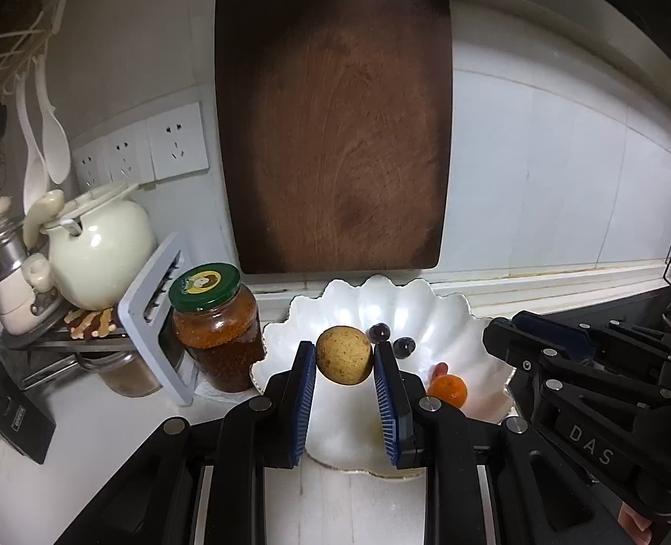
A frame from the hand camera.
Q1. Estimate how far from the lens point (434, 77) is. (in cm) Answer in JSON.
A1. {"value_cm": 25.3}

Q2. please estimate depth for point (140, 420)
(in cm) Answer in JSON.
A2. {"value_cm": 28.1}

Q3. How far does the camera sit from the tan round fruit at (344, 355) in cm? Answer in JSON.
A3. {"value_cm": 11.4}

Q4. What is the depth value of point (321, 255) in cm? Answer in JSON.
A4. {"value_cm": 36.9}

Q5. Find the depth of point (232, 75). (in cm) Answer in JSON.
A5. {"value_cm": 25.0}

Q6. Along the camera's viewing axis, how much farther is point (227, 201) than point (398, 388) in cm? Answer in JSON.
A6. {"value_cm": 27.1}

